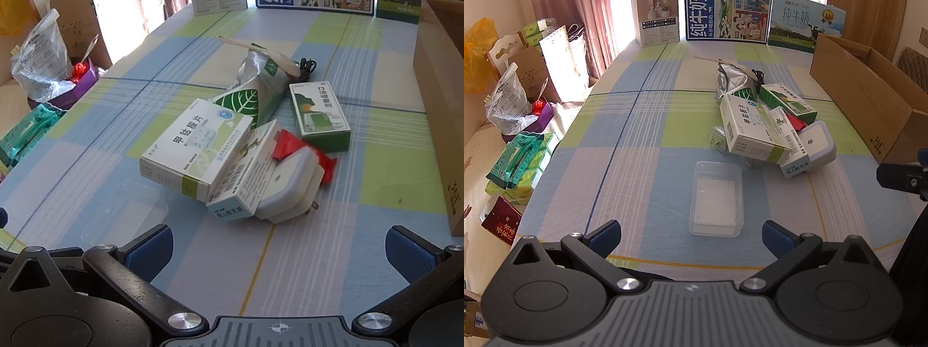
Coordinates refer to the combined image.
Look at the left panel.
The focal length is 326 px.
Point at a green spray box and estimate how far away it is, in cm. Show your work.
Position in the image: (320, 115)
Opposite edges: (296, 123), (343, 111)
Size in the image = √((343 - 296)² + (123 - 111)²) = 49 px
True size ≈ 5.9 cm
Distance from the camera = focal length × true size / size in the image = 326 × 5.9 / 49 = 39.3 cm
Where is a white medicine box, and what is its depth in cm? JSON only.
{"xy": [198, 145], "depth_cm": 30.6}
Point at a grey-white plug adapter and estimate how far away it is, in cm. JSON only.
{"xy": [289, 190], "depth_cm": 26.6}
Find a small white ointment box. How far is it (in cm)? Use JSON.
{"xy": [243, 179], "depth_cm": 28.6}
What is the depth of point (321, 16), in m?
0.68
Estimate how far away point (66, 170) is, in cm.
37.4
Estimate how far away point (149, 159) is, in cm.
27.9
